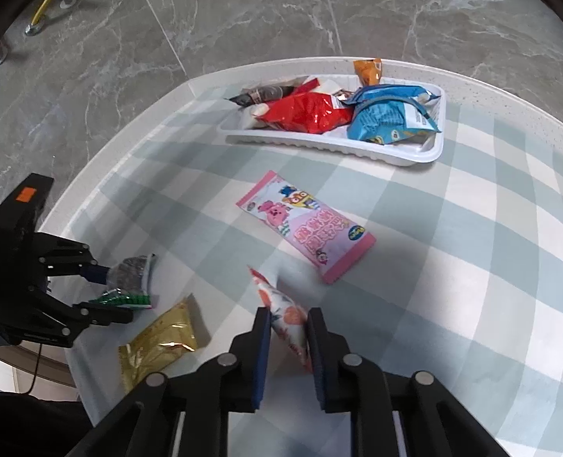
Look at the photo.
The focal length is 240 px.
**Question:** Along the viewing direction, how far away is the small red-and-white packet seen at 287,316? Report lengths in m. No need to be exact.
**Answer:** About 0.11 m from the camera.

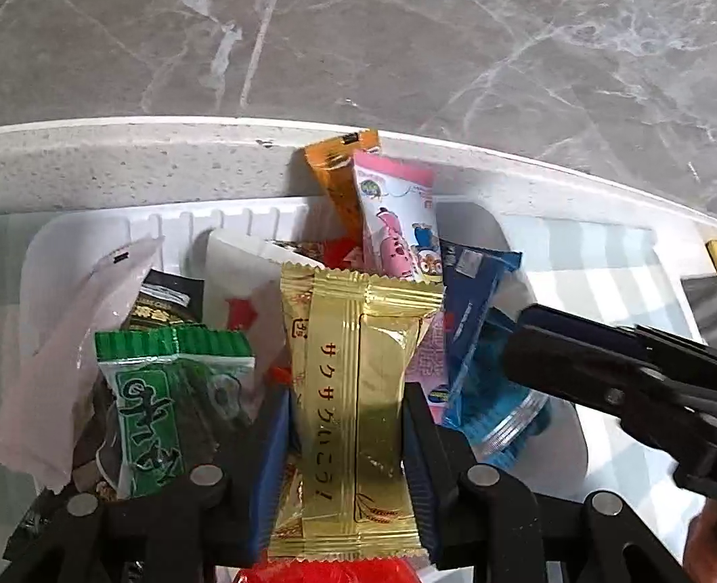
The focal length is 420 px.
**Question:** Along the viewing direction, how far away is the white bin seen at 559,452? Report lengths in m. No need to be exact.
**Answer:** About 0.25 m from the camera.

